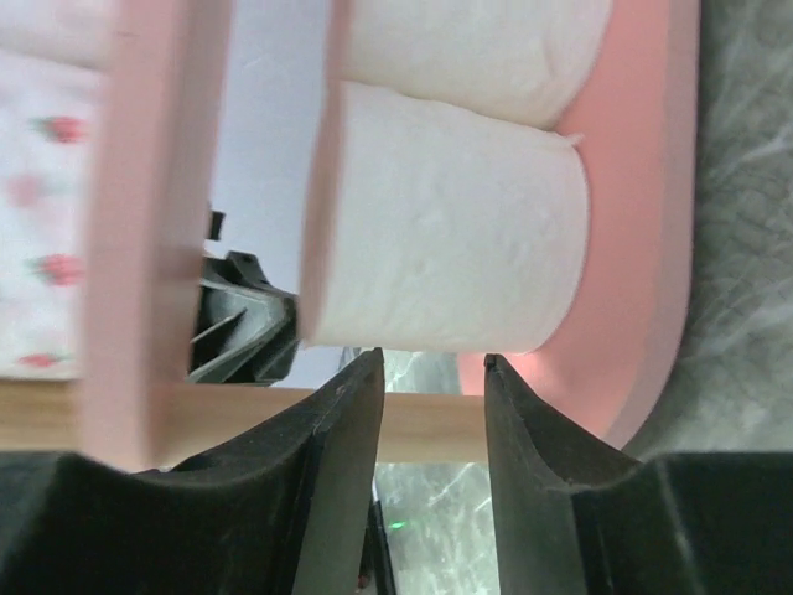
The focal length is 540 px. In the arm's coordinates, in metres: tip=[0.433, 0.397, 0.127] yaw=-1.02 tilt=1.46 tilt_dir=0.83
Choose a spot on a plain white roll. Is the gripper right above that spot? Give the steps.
Plain white roll: at (455, 236)
Going straight down, the gripper lands at: (721, 394)
Error right in the image ≈ -0.026 m
Error up in the image ≈ 0.057 m
Image right, in the arm's axes = (cos(yaw), sin(yaw)) = (cos(-1.02), sin(-1.02)) = (0.523, -0.852)
Image up, in the arm's axes = (-sin(yaw), cos(yaw)) = (0.852, 0.523)
Move = error right · image right + error up · image up = -0.026 · (0.523, -0.852) + 0.057 · (0.852, 0.523) = (0.035, 0.052) m
New position = tip + move = (0.433, 0.397) + (0.035, 0.052) = (0.468, 0.449) m
Length of the move = √(0.035² + 0.052²) = 0.063 m
Lined up (within 0.02 m)? 0.063 ≥ 0.02, so no
